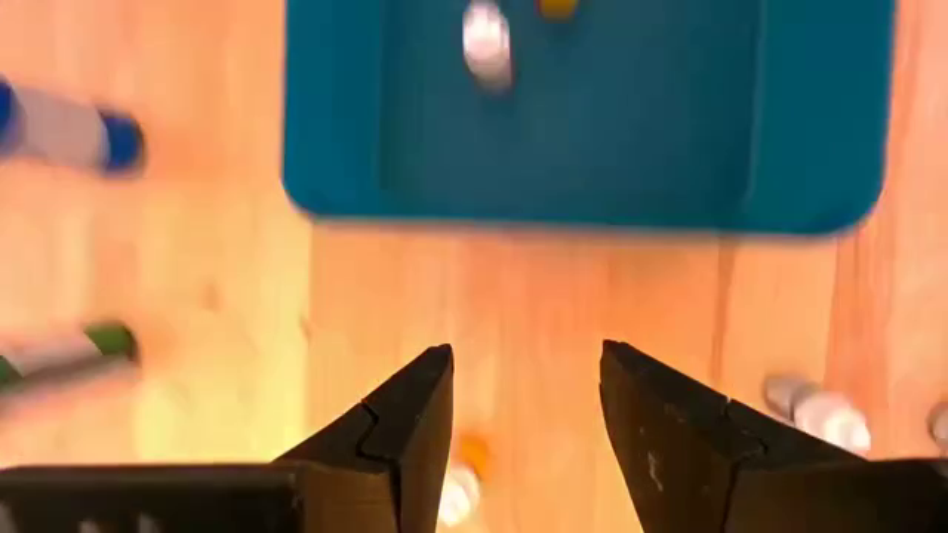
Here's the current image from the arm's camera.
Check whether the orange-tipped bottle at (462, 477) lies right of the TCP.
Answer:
nope
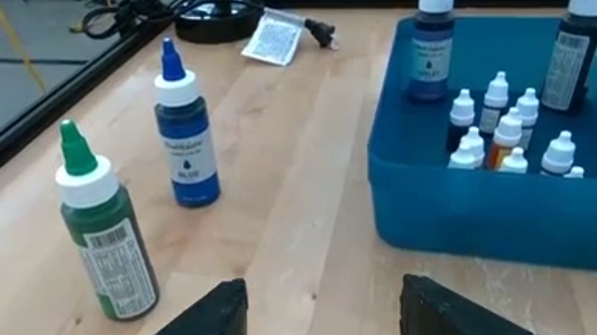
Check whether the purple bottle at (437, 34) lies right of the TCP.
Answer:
yep
